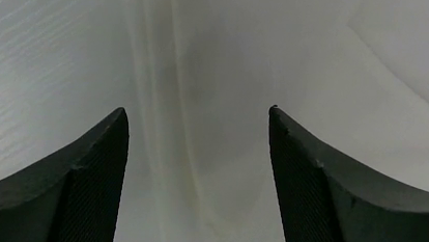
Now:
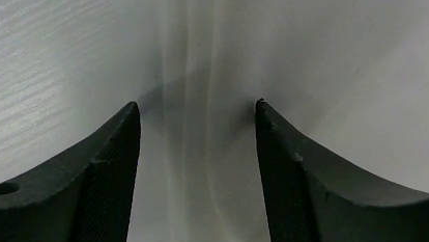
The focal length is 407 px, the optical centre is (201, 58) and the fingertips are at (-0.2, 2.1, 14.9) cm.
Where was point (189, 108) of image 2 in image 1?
[161, 99]
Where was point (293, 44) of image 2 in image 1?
[242, 39]
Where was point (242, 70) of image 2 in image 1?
[204, 63]
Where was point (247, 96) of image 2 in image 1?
[211, 85]
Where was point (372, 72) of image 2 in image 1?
[305, 56]
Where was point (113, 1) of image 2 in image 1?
[86, 21]
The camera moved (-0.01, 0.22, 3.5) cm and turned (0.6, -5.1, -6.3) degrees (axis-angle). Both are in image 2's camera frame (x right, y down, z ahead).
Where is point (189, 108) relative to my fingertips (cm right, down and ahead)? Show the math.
Same point in image 1: (161, 99)
Lens distortion: small
Corrected for the turn = (161, 99) rotated by (-0.6, 5.1, 6.3) degrees = (193, 100)
Shift in y = 100 − 108 = -8 px, too small to triangulate
Depth by eye ≈ 15.7 cm
Right of the camera = (x − centre x) × depth ÷ focal length = (189 − 201) × 15.7 ÷ 407 = -0.5 cm
Down from the camera = (y − centre y) × depth ÷ focal length = (108 − 58) × 15.7 ÷ 407 = 1.9 cm
Offset = (right, down, depth) − fingertips = (-0.5, 1.9, 15.7) − (-0.2, 2.1, 14.9) = (-0.3, -0.2, 0.8) cm
Between the fingers? maybe
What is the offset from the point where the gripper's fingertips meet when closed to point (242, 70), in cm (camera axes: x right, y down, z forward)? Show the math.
Same point in image 1: (204, 63)
Lens distortion: small
Corrected for the turn = (204, 63) rotated by (-0.6, 5.1, 6.3) degrees = (239, 70)
Shift in x = 239 − 242 = -3 px, too small to triangulate
Depth by eye ≈ 15.7 cm
Right of the camera = (x − centre x) × depth ÷ focal length = (242 − 201) × 15.7 ÷ 407 = 1.6 cm
Down from the camera = (y − centre y) × depth ÷ focal length = (70 − 58) × 15.7 ÷ 407 = 0.5 cm
Offset = (right, down, depth) − fingertips = (1.6, 0.5, 15.7) − (-0.2, 2.1, 14.9) = (1.8, -1.6, 0.8) cm
Between the fingers? no
